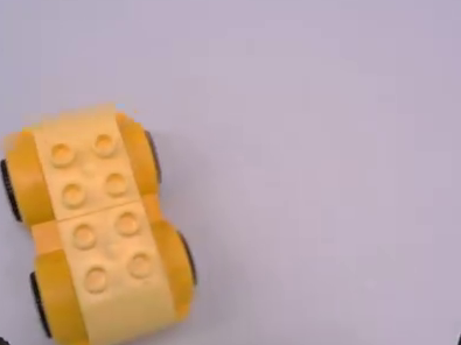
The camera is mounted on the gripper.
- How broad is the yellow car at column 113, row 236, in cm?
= 5.0
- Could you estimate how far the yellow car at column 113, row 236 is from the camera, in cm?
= 16.6
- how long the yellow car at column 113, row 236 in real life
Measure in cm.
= 9.0
